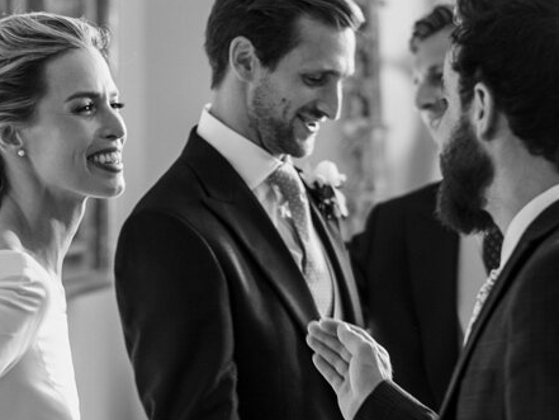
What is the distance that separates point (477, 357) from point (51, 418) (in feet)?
2.13

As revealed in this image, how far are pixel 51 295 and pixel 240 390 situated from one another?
51 cm

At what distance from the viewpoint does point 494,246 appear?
3.78 m

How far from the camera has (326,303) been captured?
3.05m

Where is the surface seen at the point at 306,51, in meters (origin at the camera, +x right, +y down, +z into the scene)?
(0.05, -0.31, 3.05)

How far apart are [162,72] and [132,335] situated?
205 inches

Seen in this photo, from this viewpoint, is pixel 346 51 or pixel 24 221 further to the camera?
pixel 346 51

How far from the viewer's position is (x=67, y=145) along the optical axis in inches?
98.1

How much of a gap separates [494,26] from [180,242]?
29.9 inches

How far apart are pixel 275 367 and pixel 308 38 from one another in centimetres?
70

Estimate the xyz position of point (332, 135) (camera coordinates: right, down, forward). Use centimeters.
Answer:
(25, -36, 752)

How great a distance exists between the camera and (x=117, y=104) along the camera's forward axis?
2.65m

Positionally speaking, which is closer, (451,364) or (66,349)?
(66,349)

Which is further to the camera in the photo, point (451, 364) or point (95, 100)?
point (451, 364)

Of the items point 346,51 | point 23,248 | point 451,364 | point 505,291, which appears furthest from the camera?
point 451,364

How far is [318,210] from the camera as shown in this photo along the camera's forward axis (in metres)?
3.14

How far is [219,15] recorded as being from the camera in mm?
3105

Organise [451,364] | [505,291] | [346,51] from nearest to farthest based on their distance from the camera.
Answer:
[505,291]
[346,51]
[451,364]

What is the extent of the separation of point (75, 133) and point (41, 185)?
0.33 ft

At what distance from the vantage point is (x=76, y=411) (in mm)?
2380

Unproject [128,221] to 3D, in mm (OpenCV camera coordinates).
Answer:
(-265, 20, 2750)

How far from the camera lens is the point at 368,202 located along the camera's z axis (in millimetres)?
7346

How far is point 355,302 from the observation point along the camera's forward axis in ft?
10.3
